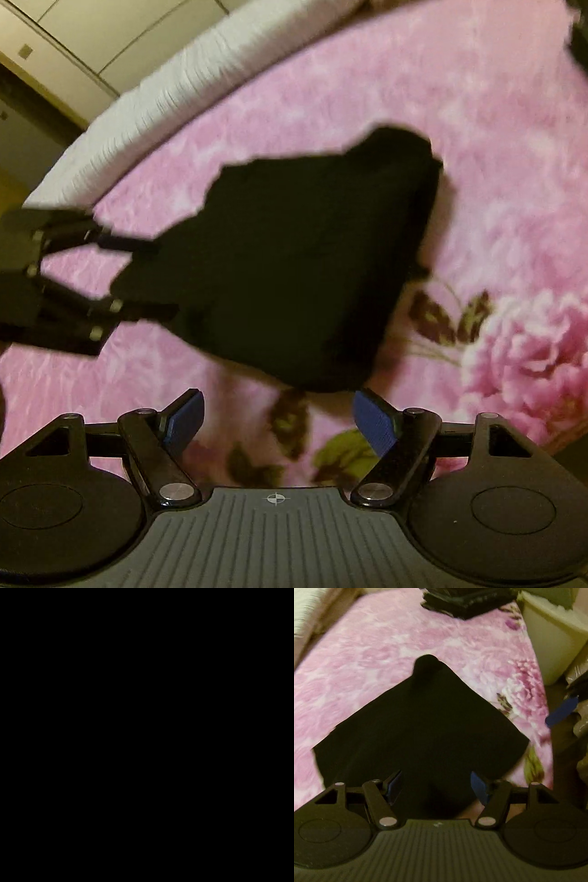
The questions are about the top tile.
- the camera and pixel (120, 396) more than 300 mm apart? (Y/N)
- Y
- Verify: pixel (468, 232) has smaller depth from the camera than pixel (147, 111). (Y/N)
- Y
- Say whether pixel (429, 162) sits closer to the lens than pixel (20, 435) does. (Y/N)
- Y
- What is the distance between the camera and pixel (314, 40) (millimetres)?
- The range from the camera to pixel (314, 40) is 620 mm.
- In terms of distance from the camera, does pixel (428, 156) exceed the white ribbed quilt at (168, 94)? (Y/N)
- N
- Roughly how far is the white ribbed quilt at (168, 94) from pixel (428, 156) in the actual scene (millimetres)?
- Between the white ribbed quilt at (168, 94) and pixel (428, 156), the distance is 678 mm.
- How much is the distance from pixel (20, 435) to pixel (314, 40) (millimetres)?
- A string stretched from pixel (20, 435) to pixel (314, 40) would measure 1178 mm.
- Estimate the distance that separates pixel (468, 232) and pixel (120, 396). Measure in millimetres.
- The direct distance between pixel (468, 232) and pixel (120, 396) works out to 463 mm.
